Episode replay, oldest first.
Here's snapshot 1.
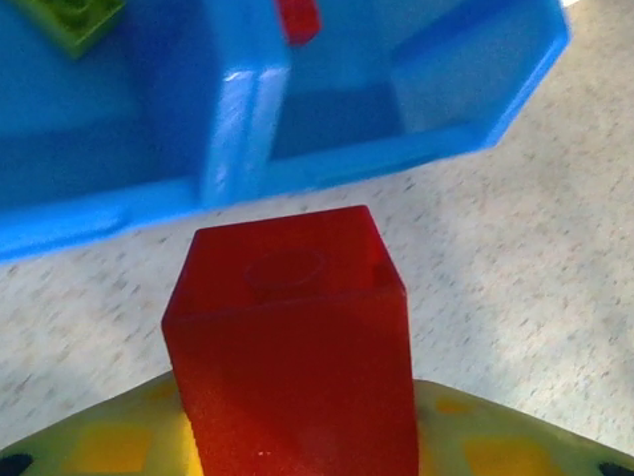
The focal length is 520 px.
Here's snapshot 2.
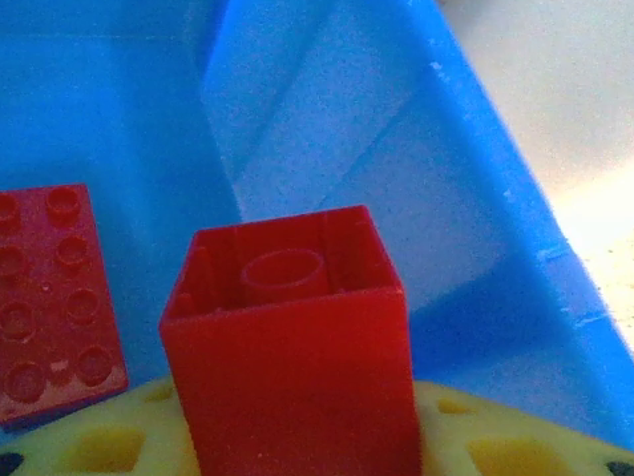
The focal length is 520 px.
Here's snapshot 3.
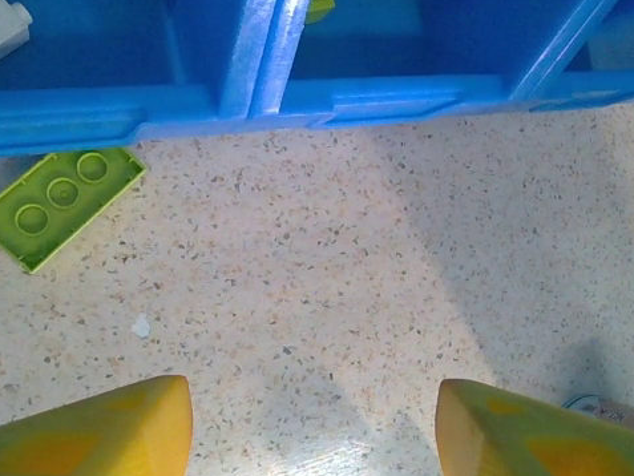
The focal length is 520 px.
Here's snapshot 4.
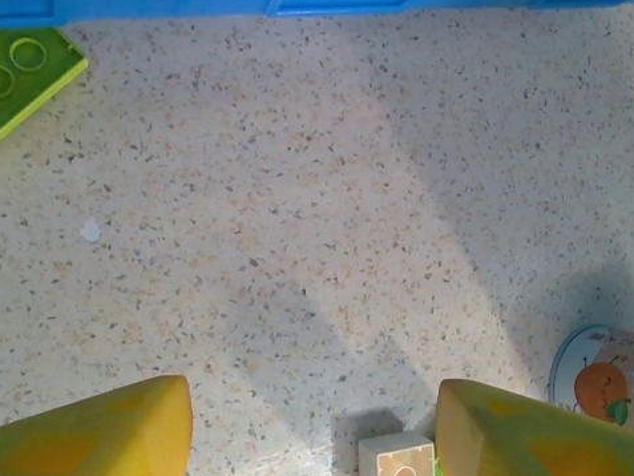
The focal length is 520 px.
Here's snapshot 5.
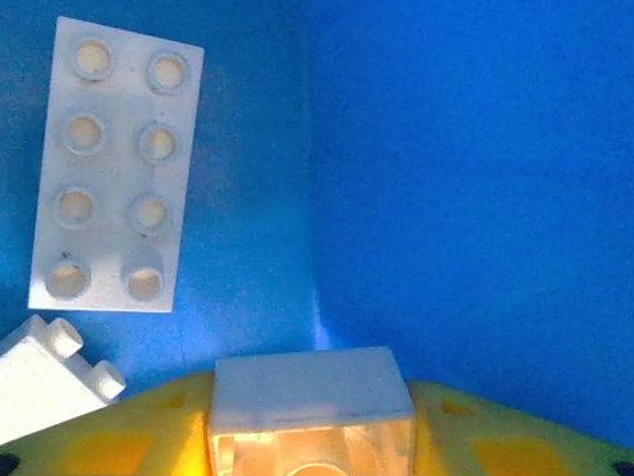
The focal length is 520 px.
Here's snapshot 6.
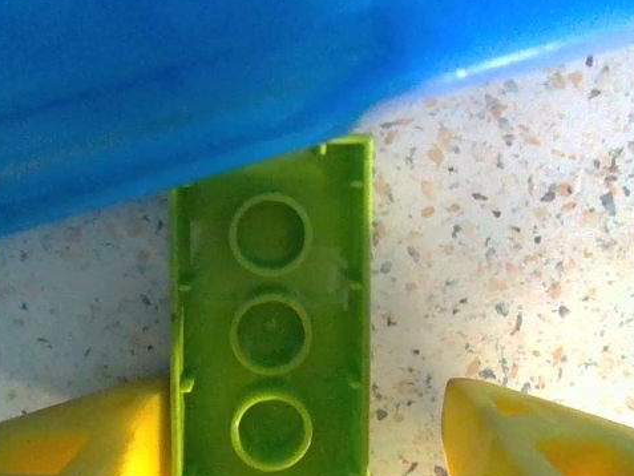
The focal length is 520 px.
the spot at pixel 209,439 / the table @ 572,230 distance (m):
0.08
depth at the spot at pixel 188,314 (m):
0.08
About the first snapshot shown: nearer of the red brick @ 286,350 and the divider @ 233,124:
red brick
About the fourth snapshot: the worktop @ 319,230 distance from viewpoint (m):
0.26
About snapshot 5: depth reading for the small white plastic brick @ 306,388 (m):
0.08
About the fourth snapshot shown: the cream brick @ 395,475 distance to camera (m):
0.25
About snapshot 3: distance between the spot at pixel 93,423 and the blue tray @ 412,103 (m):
0.21
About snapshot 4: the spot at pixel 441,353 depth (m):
0.29
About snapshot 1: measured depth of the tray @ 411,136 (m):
0.25
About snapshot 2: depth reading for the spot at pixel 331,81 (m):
0.13
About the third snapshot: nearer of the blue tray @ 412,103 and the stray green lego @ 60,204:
stray green lego
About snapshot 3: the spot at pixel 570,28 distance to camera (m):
0.23
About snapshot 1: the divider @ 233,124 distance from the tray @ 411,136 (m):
0.11
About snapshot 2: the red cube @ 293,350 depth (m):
0.07
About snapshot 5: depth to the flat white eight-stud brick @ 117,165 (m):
0.11
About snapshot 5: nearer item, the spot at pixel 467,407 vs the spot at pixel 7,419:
spot at pixel 467,407
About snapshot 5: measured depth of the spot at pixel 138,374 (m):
0.14
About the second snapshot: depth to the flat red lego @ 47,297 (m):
0.14
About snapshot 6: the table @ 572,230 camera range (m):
0.10
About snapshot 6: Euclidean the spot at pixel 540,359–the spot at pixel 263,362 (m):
0.05
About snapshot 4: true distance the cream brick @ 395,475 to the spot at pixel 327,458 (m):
0.03
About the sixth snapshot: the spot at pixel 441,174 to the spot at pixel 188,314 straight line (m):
0.05
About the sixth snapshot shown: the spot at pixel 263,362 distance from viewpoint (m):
0.08
